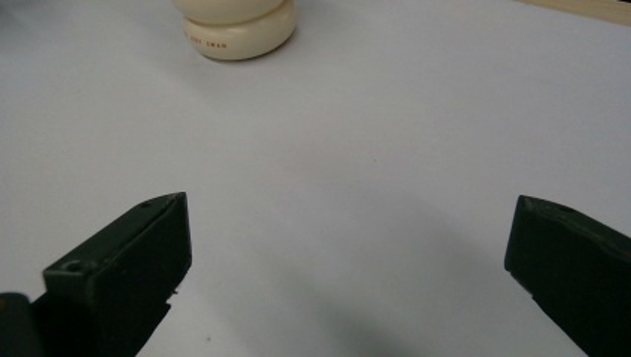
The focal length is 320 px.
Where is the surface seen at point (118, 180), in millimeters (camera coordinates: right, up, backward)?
(-132, -2, -215)

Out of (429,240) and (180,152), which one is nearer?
(429,240)

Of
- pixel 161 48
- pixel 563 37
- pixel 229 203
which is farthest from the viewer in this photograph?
pixel 161 48

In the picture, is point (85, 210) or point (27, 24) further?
point (27, 24)

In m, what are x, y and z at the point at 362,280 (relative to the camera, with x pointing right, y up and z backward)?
(0.023, -0.050, -0.158)

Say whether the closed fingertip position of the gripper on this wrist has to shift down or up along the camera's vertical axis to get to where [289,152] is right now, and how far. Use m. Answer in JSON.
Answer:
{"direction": "up", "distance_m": 0.024}

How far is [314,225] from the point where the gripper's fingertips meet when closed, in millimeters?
71

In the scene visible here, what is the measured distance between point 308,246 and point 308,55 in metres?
0.178

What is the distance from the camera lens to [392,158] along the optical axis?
0.201 meters

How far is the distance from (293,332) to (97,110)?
0.241 meters

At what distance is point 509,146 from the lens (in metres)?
0.196

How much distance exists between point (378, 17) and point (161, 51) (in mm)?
211

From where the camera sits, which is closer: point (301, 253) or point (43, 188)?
point (301, 253)

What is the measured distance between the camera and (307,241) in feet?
0.573

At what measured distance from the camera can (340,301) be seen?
154 millimetres

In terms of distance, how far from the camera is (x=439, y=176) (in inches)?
7.43

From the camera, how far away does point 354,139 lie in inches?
8.44

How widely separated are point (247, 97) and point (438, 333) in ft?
0.667

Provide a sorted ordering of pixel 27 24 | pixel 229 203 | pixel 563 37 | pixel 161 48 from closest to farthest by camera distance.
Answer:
pixel 229 203, pixel 563 37, pixel 161 48, pixel 27 24

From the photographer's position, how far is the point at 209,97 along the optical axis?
258 mm

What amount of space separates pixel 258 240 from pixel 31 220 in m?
0.150

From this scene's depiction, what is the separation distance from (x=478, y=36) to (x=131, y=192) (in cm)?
29.6

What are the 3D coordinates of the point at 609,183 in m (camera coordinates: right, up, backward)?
(0.159, -0.003, -0.173)

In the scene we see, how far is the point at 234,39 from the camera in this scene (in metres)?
0.263

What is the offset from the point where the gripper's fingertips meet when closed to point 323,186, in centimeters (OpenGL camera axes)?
(-0.4, 0.2, -8.2)

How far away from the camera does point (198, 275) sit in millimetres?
170

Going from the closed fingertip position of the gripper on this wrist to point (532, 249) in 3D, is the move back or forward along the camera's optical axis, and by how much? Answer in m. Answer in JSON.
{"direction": "back", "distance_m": 0.032}
